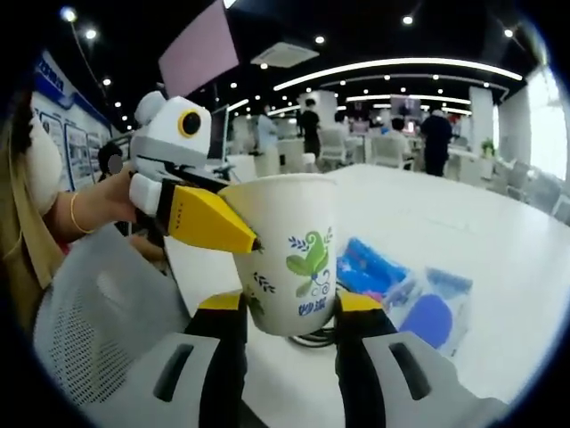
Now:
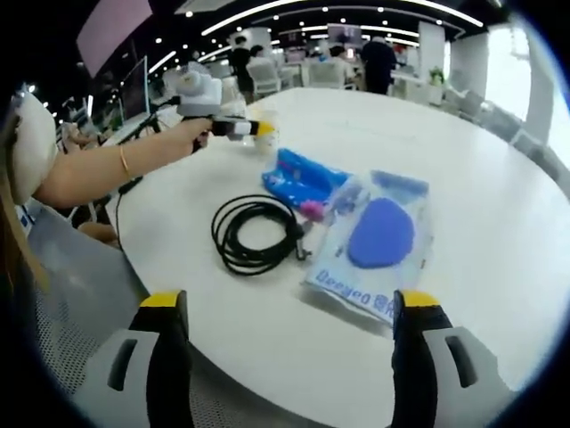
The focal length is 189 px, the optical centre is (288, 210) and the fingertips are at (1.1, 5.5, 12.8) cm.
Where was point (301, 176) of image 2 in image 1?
[366, 267]
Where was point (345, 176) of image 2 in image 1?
[403, 271]
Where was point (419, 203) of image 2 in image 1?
[461, 299]
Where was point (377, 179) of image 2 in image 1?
[430, 276]
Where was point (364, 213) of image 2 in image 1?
[414, 307]
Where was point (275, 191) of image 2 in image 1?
[341, 276]
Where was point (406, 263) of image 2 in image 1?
[440, 351]
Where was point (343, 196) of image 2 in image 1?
[399, 290]
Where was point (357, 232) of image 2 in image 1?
[406, 323]
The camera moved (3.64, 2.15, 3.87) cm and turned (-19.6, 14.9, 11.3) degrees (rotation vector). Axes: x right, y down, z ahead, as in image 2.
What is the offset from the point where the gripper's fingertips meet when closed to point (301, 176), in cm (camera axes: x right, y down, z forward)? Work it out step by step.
In image 1: (366, 267)
Lens distortion: too large to triangulate
Estimated depth ≈ 28.5 cm
Right of the camera = (x - centre x) × depth / focal length = (301 - 288) × 28.5 / 189 = 2.0 cm
Down from the camera = (y - centre y) × depth / focal length = (176 - 210) × 28.5 / 189 = -5.1 cm
From the fingertips = (right, down, depth) - fingertips = (2.0, -5.1, 28.5) - (1.1, 5.5, 12.8) = (0.9, -10.6, 15.7) cm
Between the fingers? no
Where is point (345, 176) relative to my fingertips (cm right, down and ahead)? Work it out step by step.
In image 1: (403, 271)
Lens distortion: too large to triangulate
Estimated depth ≈ 24.4 cm
Right of the camera ≈ 7.6 cm
Down from the camera ≈ -4.7 cm
From the fingertips = (right, down, depth) - fingertips = (7.6, -4.7, 24.4) - (1.1, 5.5, 12.8) = (6.5, -10.2, 11.6) cm
Between the fingers? no
